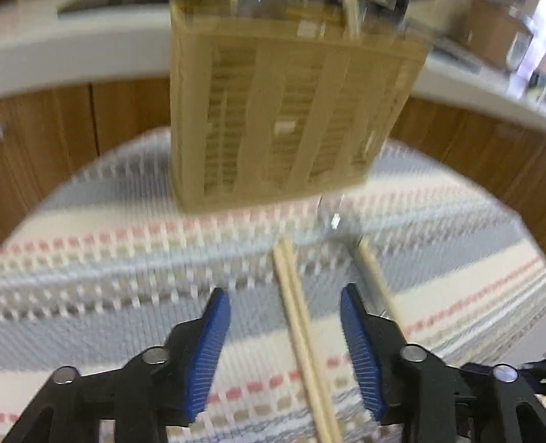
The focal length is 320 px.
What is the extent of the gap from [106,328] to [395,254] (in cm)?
22.7

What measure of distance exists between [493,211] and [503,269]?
3.75 inches

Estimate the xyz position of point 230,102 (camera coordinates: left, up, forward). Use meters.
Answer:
(0.025, 0.070, 0.176)

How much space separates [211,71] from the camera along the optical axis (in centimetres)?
15.6

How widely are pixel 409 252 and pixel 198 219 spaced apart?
18.0 cm

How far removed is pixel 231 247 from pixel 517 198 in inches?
38.45

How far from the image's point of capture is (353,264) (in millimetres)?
240

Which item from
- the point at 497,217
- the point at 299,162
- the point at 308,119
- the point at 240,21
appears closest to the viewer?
the point at 240,21

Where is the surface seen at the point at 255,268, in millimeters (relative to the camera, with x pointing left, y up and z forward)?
(12, -33, 222)

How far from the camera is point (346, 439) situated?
0.499ft

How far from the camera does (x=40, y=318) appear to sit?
6.29 inches

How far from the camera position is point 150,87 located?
28.5cm

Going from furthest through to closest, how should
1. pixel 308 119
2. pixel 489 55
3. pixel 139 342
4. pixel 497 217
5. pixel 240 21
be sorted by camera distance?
1. pixel 489 55
2. pixel 497 217
3. pixel 308 119
4. pixel 139 342
5. pixel 240 21

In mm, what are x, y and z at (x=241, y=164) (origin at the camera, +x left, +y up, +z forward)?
(22, 40, 220)

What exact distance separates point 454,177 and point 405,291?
0.212 metres

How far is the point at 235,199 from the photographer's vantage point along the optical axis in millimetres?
244

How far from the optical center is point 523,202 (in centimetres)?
76.4

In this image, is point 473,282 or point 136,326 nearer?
point 136,326

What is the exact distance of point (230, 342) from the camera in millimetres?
184

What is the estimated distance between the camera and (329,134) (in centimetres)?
22.7

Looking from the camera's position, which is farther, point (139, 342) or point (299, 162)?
point (299, 162)

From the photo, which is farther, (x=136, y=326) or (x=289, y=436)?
(x=136, y=326)

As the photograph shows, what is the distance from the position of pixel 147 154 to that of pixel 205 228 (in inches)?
4.02
